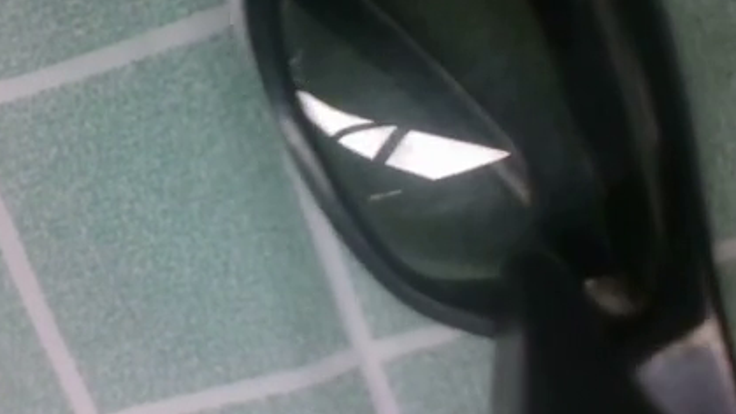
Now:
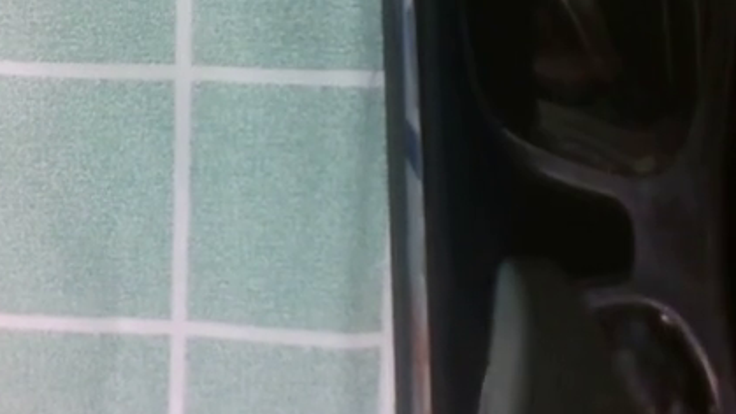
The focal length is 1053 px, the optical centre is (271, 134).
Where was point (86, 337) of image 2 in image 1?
out of view
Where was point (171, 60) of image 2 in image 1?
out of view
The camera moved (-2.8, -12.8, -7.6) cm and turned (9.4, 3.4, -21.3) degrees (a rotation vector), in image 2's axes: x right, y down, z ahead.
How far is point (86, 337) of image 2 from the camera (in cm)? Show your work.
In image 1: out of view, so can't triangulate
Estimated depth ≈ 19.6 cm
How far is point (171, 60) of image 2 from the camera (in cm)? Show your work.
In image 1: out of view, so can't triangulate
Estimated depth ≈ 19.0 cm
